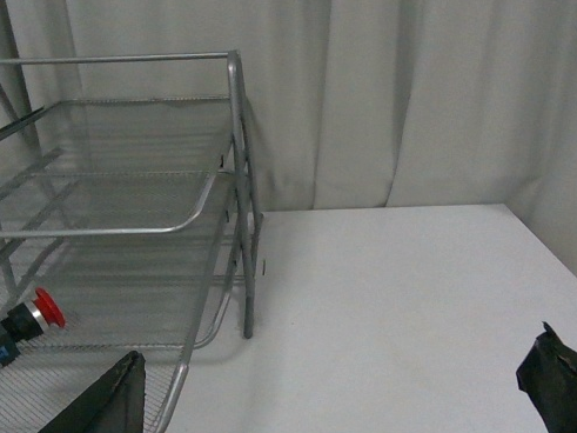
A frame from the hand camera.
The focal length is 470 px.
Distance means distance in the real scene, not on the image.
From pixel (315,158) to pixel (249,334) it is 31.3cm.
Taking depth into account, pixel (40,118) and pixel (409,31) are 49.1cm apart.
Taking depth into account, pixel (571,48) and pixel (322,319) are 49.4cm apart.
The camera is separated from pixel (249,334) by 48.9cm.
From where the picture was taken, pixel (304,274) is about 59.4cm away.
In the comparison between pixel (40,118) and pixel (315,158), the closer to the camera is pixel (40,118).
Seen from the camera, pixel (322,319) lies at a depth of 51.7cm.
